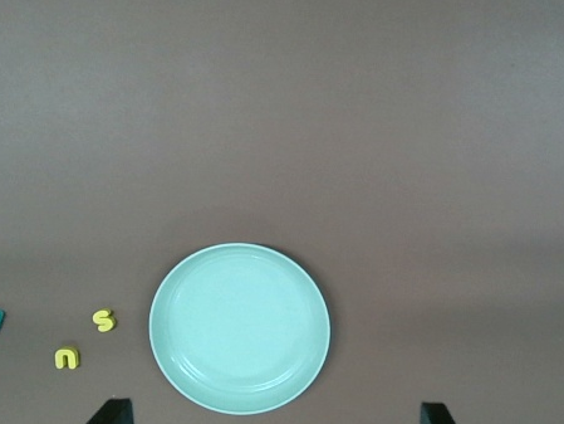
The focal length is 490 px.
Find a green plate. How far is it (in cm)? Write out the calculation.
Position in the image: (241, 329)
Endpoints: (148, 329), (330, 329)
Span in the image = 330 - 148 = 182 px
Actual span ~ 20.0 cm
Distance = focal length * actual span / span in the image = 490 * 20.0 / 182 = 53.8 cm
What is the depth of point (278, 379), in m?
0.560
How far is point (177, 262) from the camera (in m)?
0.544
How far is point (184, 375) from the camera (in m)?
0.555
